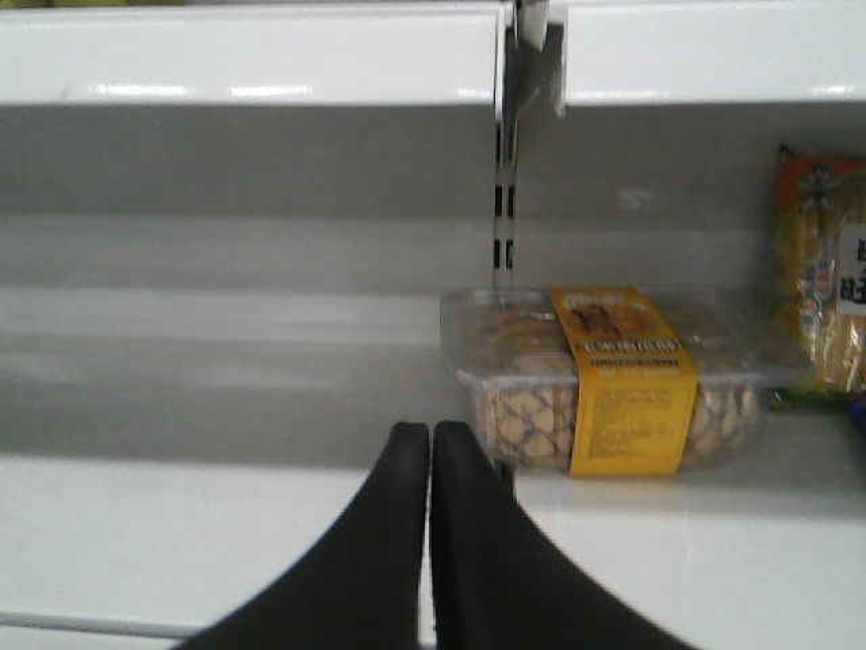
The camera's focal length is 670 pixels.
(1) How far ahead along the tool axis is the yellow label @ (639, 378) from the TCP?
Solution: About 27 centimetres along the axis.
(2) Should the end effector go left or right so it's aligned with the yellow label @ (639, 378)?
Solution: Confirmed: right.
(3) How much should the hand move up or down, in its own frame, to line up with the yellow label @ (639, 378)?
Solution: Shift 12 centimetres down.
